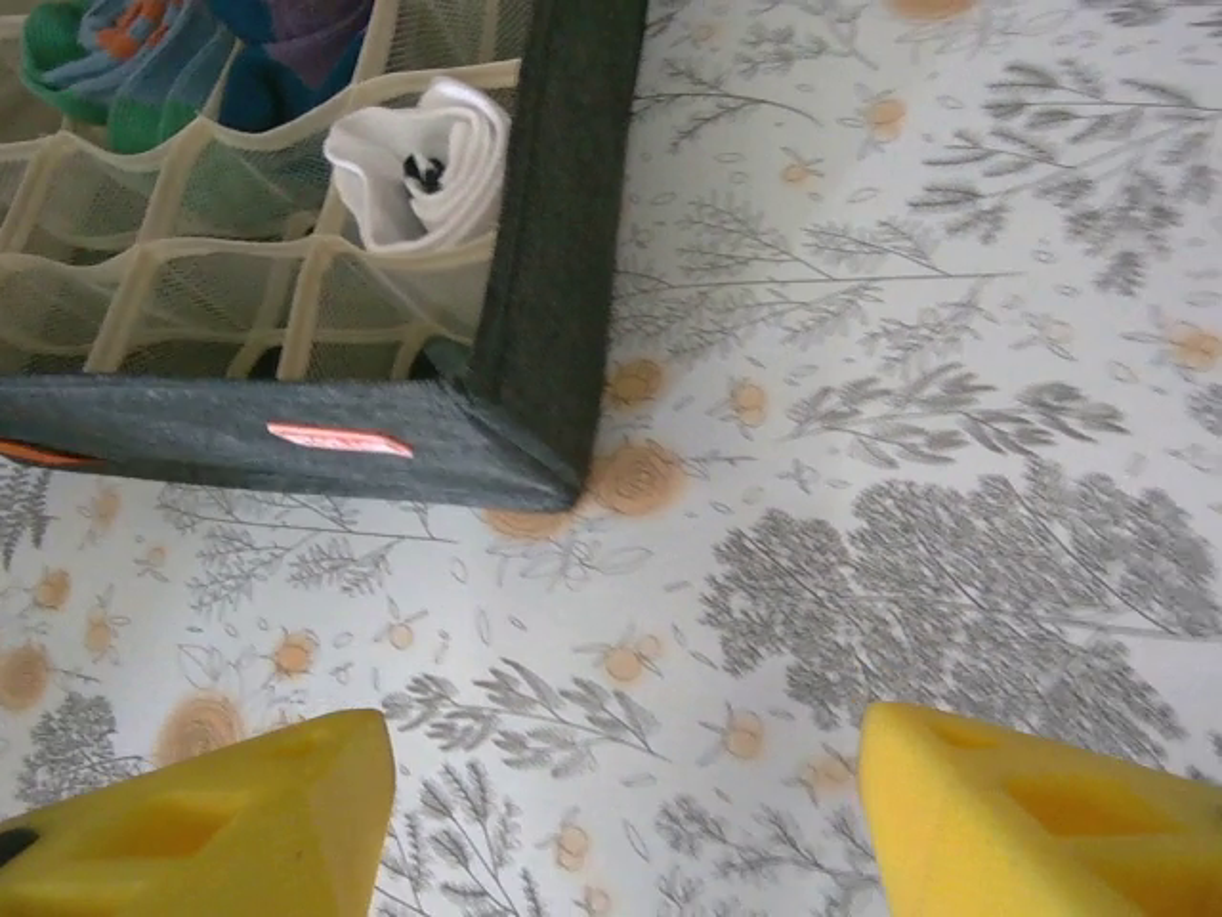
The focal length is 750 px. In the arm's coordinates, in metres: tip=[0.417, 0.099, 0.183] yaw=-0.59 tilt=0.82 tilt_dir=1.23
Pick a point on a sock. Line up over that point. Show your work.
Sock: pixel (163, 94)
Going straight down, the gripper lands at: (753, 732)
Error right in the image ≈ -0.208 m
Error up in the image ≈ 0.246 m
Image right, in the arm's axes = (cos(yaw), sin(yaw)) = (cos(-0.59), sin(-0.59)) = (0.831, -0.556)
Image up, in the arm's axes = (-sin(yaw), cos(yaw)) = (0.556, 0.831)
Move = error right * image right + error up * image up = -0.208 * (0.831, -0.556) + 0.246 * (0.556, 0.831) = (-0.036, 0.320) m
Target = tip + move = (0.417, 0.099) + (-0.036, 0.320) = (0.381, 0.419) m
Length of the move = sqrt((-0.036)^2 + 0.320^2) = 0.322 m
Lined up already (within 0.02 m)? 0.322 >= 0.02, so no
